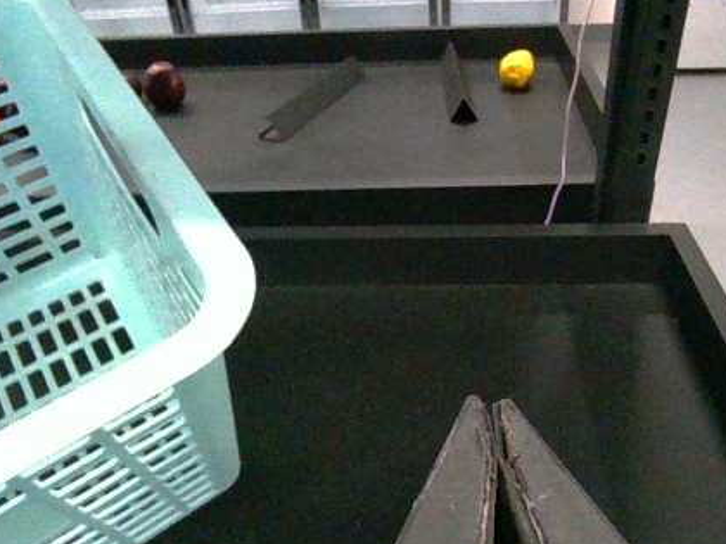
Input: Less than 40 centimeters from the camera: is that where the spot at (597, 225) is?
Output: no
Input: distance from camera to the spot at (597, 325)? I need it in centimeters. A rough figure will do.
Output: 73 centimeters
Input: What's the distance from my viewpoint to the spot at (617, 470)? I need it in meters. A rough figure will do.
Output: 0.58 meters
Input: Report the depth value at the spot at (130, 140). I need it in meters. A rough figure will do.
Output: 0.30 meters
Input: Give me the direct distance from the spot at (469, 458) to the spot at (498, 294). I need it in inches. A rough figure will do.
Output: 29 inches
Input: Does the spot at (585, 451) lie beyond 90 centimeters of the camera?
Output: no
